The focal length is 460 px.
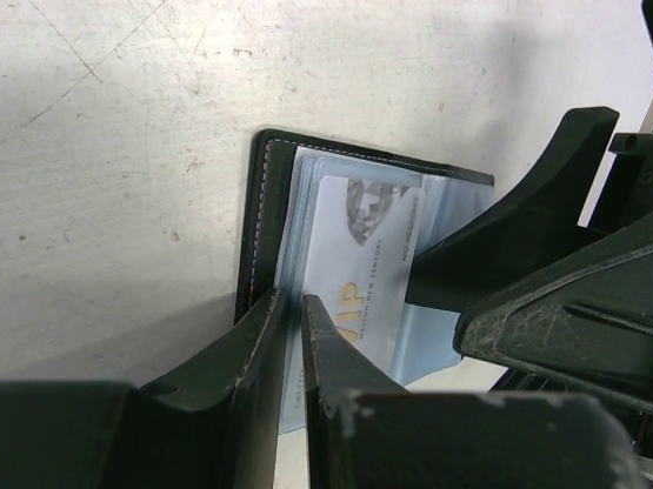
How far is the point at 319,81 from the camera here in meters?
0.154

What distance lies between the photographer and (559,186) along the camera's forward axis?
0.649 ft

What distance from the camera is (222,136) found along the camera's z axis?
0.130 meters

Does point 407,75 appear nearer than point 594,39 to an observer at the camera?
Yes

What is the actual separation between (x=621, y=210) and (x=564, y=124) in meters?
0.047

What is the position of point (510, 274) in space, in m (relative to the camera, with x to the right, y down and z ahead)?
(0.078, 0.013, 0.200)

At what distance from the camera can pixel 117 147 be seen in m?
0.109

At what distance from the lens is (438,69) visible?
20.4cm

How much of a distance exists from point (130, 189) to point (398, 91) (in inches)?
4.60

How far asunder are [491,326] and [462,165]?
11.6cm

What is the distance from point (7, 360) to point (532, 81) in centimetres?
29.3

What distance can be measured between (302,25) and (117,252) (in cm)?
8.9

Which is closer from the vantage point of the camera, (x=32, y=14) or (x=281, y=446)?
(x=32, y=14)

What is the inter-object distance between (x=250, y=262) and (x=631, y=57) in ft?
1.508

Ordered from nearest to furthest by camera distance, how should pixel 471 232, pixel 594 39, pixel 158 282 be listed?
pixel 158 282, pixel 471 232, pixel 594 39

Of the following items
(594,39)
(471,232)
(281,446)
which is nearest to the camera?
(281,446)

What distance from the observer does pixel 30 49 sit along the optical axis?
0.303 feet

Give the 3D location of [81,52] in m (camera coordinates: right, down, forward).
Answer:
(-0.054, -0.042, 0.099)

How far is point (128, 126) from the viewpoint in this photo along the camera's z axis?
0.361ft

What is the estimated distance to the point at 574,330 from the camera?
147 mm

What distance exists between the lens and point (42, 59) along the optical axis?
94mm

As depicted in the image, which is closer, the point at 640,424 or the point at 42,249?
the point at 42,249

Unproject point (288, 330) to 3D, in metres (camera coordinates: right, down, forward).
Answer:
(-0.012, 0.028, 0.147)
